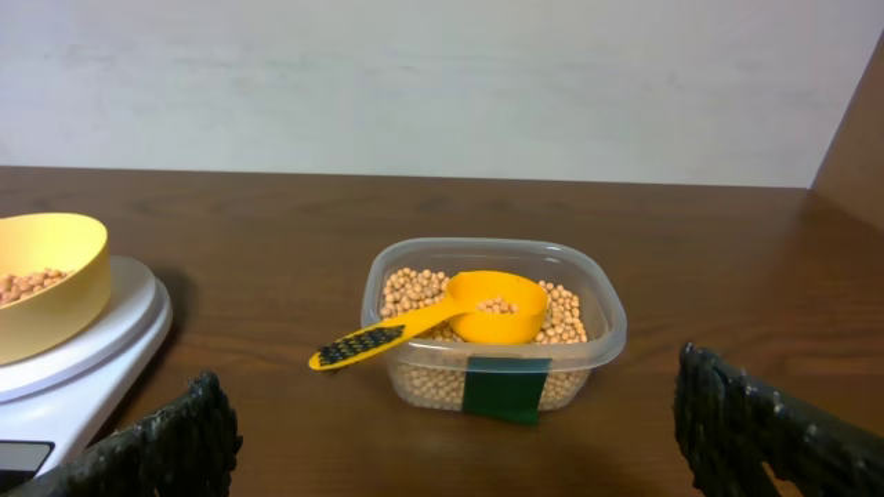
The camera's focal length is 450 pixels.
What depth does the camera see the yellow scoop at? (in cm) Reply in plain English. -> The estimated depth of the yellow scoop from the camera is 31.1 cm.
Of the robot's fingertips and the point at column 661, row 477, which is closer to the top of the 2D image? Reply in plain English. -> The robot's fingertips are closer to the top edge than the point at column 661, row 477.
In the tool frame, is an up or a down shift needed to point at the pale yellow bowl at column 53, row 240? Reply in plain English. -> In the end effector's frame, pointing straight at the pale yellow bowl at column 53, row 240 requires the gripper to move down.
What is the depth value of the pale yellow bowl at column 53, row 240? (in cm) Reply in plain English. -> From the lens, the pale yellow bowl at column 53, row 240 is about 32.0 cm away.
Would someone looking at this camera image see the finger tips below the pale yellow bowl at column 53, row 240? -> Yes.
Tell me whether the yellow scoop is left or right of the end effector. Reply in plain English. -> Relative to the end effector, the yellow scoop falls on the right.
